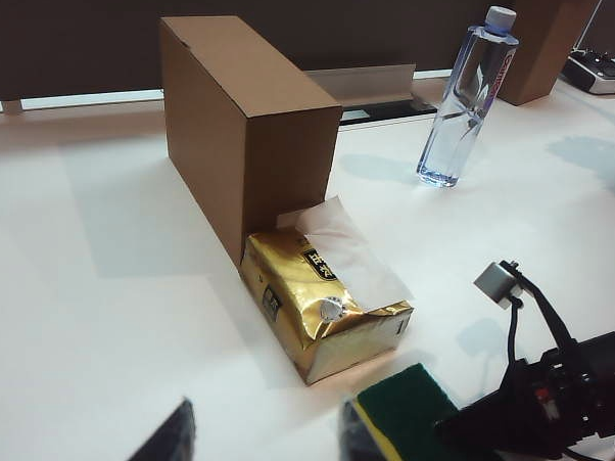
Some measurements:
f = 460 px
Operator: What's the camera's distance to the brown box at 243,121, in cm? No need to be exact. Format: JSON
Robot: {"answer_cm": 37}
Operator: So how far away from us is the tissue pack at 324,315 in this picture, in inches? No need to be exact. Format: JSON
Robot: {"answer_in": 14}
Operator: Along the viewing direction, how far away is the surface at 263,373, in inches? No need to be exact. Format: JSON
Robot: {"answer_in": 15}
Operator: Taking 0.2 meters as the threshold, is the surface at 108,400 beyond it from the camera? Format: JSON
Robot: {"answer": true}
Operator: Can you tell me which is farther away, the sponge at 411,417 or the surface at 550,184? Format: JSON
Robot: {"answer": "surface at 550,184"}
